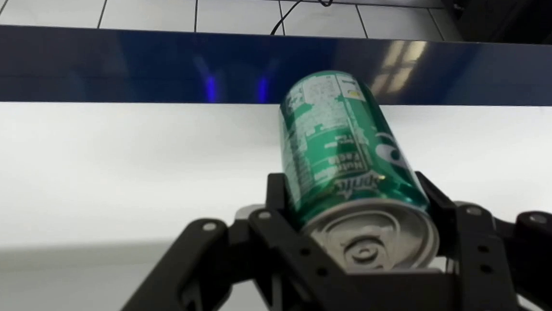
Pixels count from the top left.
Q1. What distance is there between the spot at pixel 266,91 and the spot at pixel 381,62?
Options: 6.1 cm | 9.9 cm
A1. 9.9 cm

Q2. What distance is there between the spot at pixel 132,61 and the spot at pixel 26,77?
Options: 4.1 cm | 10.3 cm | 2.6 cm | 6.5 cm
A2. 6.5 cm

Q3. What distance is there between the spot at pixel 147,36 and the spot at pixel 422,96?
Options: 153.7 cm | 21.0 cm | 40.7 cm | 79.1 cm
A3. 21.0 cm

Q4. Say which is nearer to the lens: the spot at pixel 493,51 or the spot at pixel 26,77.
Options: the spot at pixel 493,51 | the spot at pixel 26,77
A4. the spot at pixel 26,77

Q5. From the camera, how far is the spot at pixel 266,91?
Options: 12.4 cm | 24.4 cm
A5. 24.4 cm

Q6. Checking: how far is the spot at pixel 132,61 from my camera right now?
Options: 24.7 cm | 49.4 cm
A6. 24.7 cm

